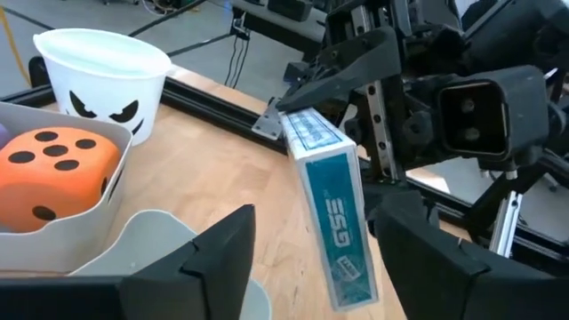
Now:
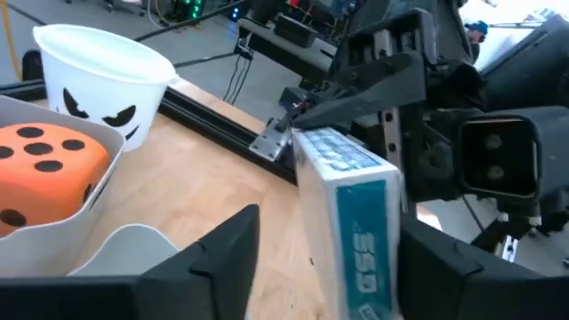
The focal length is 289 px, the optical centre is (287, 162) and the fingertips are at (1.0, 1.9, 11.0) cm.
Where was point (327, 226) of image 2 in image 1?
[304, 196]
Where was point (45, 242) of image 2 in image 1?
[73, 231]
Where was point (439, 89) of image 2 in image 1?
[424, 55]
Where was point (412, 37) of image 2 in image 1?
[388, 10]
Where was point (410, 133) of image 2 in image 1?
[393, 103]
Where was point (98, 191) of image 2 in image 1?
[113, 183]
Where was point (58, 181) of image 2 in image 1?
[77, 178]
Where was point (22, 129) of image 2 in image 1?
[39, 134]
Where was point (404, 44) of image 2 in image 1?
[380, 17]
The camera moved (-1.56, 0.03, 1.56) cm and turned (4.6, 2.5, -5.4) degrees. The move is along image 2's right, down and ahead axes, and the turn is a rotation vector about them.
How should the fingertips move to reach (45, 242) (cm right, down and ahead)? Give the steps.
Same point in image 1: (73, 231)
Lens distortion: small
With the camera's turn undone = (73, 231) rotated by (-4.6, -2.5, 5.4) degrees = (41, 236)
Parallax in y = 236 - 242 = -6 px, too small to triangulate
Depth by eye ≈ 20.1 cm
Right of the camera ≈ -17.0 cm
Down from the camera ≈ 5.6 cm
Offset = (right, down, depth) - fingertips = (-17.0, 5.6, 20.1) - (1.0, 1.9, 11.0) = (-18.0, 3.7, 9.1) cm
Would closing now pinch that exact spot? no
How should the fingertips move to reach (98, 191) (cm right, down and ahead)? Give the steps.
Same point in image 1: (113, 183)
Lens distortion: small
With the camera's turn undone = (113, 183) rotated by (-4.6, -2.5, 5.4) degrees = (92, 190)
Parallax in x = 92 - 98 = -6 px, too small to triangulate
Depth by eye ≈ 23.3 cm
Right of the camera ≈ -15.4 cm
Down from the camera ≈ 2.3 cm
Offset = (right, down, depth) - fingertips = (-15.4, 2.3, 23.3) - (1.0, 1.9, 11.0) = (-16.4, 0.4, 12.3) cm
Would closing now pinch that exact spot? no
